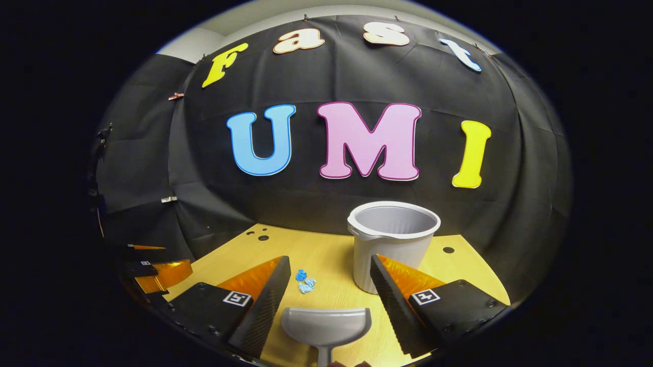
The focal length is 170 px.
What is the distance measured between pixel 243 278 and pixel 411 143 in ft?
1.843

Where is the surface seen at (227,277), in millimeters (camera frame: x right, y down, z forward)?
(-340, 345, 395)

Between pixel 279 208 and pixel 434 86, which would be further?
pixel 279 208

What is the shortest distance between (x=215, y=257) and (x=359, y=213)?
1.932 feet

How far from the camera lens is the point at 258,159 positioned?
0.611 metres

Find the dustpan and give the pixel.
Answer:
(326,326)

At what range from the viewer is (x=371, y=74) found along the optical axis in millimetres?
425

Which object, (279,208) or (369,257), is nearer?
(369,257)

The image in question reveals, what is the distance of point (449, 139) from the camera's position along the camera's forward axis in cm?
42.9

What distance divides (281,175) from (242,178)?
21.0 cm

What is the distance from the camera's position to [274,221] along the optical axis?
727 millimetres

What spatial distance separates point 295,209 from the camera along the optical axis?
67.2 cm

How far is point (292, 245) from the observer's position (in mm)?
635

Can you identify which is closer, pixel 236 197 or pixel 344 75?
pixel 344 75

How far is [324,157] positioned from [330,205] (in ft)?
0.689

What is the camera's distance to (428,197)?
1.709 feet

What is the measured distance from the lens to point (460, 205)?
0.493 metres

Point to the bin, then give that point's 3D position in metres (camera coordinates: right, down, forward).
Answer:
(392,242), at (0.119, 0.115, 0.268)

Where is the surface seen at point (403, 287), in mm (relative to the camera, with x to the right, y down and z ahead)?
(51, 77, 81)
